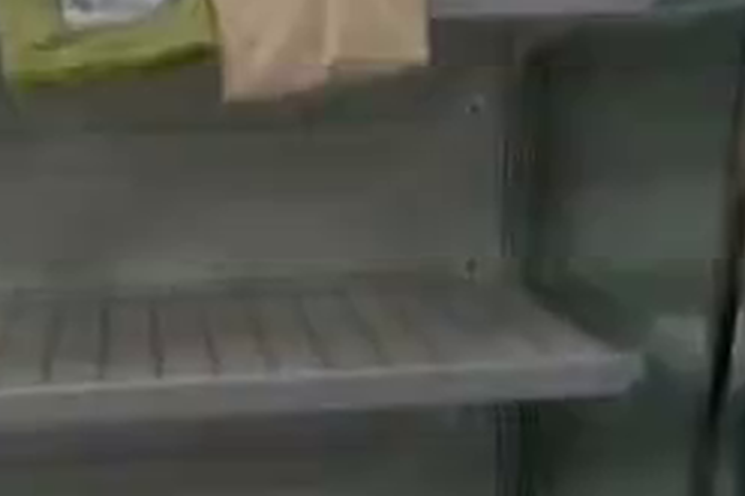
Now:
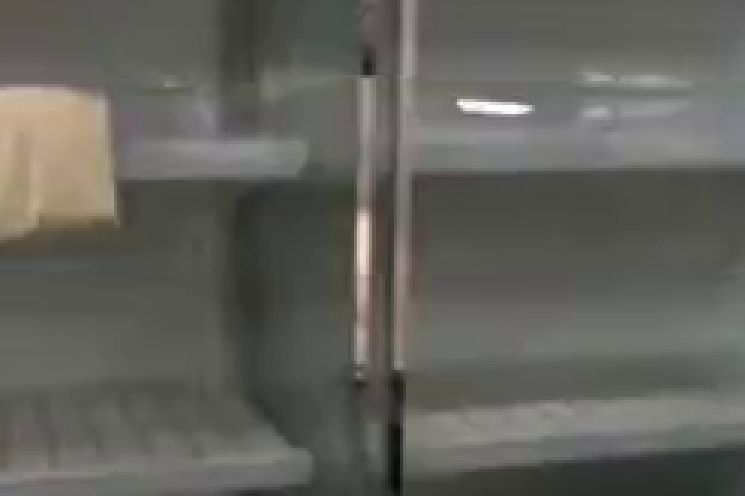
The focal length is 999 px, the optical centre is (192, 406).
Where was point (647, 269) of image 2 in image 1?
out of view
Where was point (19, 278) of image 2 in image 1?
[272, 149]
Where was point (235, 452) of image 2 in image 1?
[538, 354]
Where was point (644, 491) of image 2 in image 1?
out of view
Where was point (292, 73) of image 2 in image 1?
out of view
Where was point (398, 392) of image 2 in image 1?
out of view
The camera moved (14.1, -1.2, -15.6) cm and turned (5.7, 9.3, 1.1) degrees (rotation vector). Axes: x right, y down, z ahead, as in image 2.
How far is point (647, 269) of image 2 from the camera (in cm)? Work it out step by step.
Same point in image 1: out of view, so can't triangulate
Depth ≈ 166.1 cm
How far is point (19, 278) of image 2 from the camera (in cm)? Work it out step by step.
Same point in image 1: (272, 149)
Lens distortion: small
With the camera's turn undone = (272, 149) rotated by (-5.7, -9.3, -1.1) degrees = (105, 253)
Shift in x = 105 − 19 = 86 px
Pixels from centre = 105 − 192 = -87 px
Depth = (focal length × move right − pixels from centre × move ahead) ÷ shift = (999 × 14.1 − (-87) × (-15.6)) ÷ 86 = (14085.9 − 1357.2) ÷ 86 = 12728.7 ÷ 86 = 148.0 cm
